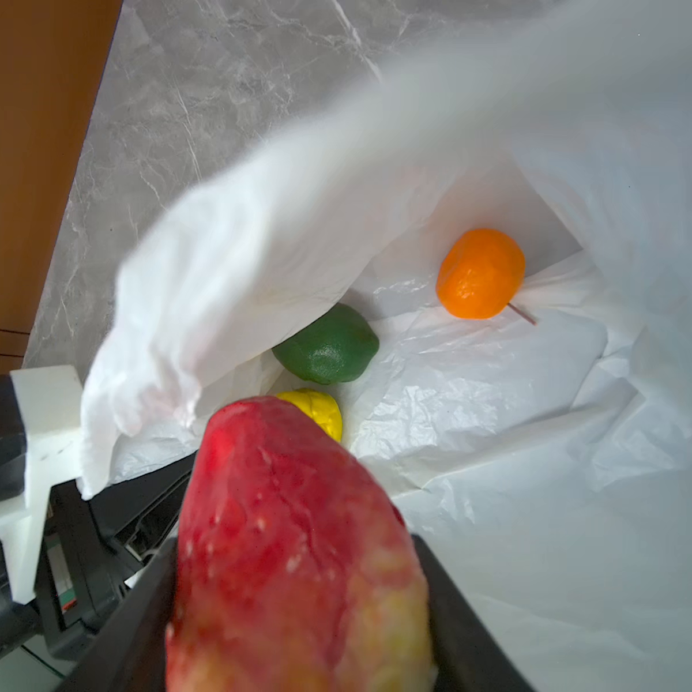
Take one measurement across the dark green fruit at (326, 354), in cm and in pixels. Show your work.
Real size ≈ 7.2 cm
Edge pixels: (296, 375), (368, 326)
Size in the image = sqrt((368 - 296)^2 + (375 - 326)^2) = 87 px
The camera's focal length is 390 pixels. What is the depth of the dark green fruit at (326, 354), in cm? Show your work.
Distance = focal length * real size / size in the image = 390 * 7.2 / 87 = 32.3 cm
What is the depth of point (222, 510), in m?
0.08
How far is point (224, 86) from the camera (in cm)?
45.3
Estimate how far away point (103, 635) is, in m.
0.07
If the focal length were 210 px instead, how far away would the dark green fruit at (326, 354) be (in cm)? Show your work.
Distance = focal length * real size / size in the image = 210 * 7.2 / 87 = 17.4 cm
